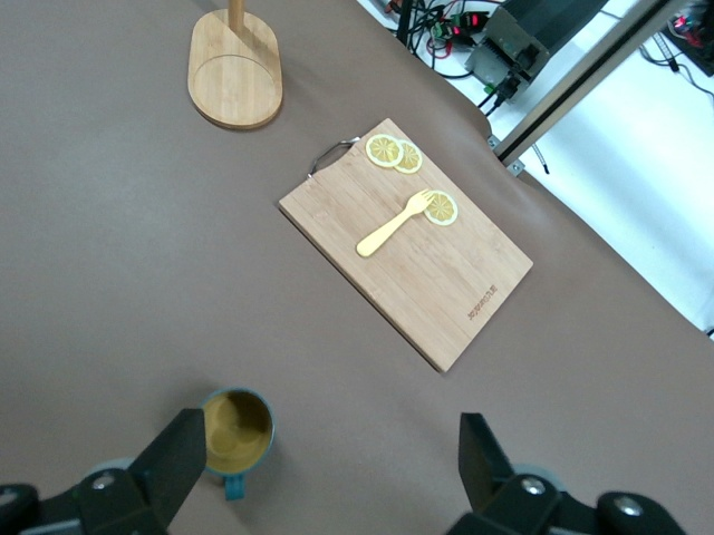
Question: How far is the cup at 237,434 to the spot at 55,46? Write numbers in words.
Answer: Fifty-nine centimetres.

Question: Can you tell if the cup at 237,434 is closer to the camera than the board at 446,279?
Answer: Yes.

Question: I'd like the distance from the camera to the spot at 570,166. Write numbers in words.
Answer: Eighty centimetres.

Question: How far from the camera would you say the spot at 461,56 is? Write numbers in words.
Answer: Eighty-two centimetres.

Question: camera to the spot at 54,31 distance pls
Write numbers in words.
Answer: Sixty-one centimetres.

